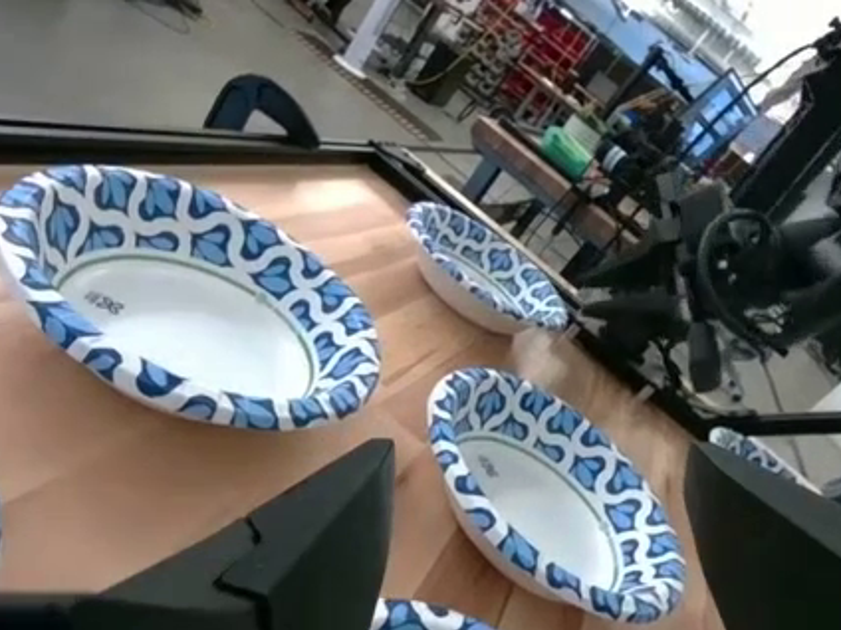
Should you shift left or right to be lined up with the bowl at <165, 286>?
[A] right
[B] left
B
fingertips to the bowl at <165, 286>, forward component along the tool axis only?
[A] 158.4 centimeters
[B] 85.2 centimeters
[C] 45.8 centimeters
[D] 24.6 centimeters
D
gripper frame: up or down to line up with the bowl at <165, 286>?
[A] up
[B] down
B
